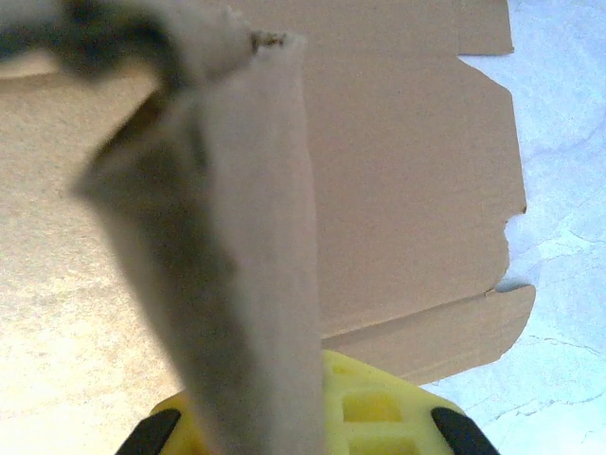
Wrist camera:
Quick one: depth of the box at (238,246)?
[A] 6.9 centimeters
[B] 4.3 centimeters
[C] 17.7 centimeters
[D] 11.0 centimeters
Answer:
C
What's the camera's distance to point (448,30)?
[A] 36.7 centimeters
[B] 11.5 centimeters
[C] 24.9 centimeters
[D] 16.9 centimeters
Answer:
C
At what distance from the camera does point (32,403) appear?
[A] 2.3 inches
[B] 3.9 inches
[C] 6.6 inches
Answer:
C
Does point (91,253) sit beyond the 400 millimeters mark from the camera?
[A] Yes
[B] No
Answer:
B
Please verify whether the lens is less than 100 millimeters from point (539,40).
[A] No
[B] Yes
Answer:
A
